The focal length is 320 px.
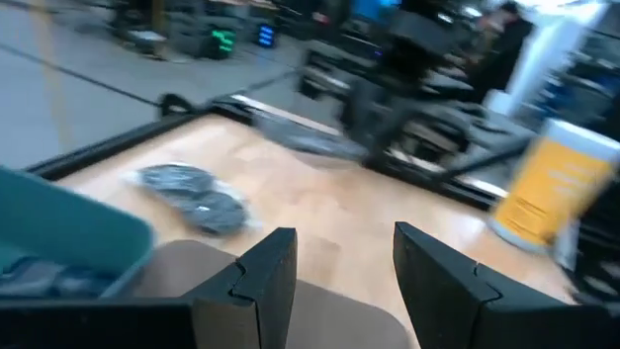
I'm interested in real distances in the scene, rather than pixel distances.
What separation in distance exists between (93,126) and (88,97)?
53.8 cm

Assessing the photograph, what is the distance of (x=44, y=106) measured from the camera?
86.48 inches

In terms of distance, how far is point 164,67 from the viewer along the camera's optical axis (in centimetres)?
364.8

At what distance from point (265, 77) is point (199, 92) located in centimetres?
135.3

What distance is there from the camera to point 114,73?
3.063 meters

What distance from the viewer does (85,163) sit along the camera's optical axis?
41.8 cm

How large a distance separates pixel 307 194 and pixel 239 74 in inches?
158.82

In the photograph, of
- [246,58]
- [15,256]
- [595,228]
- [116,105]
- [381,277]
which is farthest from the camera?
[246,58]

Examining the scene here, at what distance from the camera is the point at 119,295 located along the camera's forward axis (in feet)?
0.660

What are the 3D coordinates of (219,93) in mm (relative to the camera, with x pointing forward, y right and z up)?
(3391, -958, 855)

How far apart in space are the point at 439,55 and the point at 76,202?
1.100 feet

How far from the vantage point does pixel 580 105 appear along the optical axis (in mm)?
3472

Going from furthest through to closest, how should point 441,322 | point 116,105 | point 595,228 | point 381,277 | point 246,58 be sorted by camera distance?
point 246,58
point 116,105
point 595,228
point 381,277
point 441,322

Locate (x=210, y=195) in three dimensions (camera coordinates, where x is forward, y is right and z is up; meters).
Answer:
(0.411, -0.128, -0.027)

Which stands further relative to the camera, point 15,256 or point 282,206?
point 282,206

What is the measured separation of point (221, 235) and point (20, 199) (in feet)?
0.604

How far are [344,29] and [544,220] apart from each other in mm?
943

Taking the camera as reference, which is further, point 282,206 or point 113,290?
point 282,206

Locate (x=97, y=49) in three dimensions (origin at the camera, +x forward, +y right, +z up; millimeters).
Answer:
(3542, -2347, 1377)

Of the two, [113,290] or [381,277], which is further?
[381,277]

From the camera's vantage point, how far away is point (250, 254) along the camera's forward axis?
0.079m

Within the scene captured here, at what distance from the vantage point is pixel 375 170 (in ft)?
2.195

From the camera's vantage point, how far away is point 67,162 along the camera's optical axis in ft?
1.286
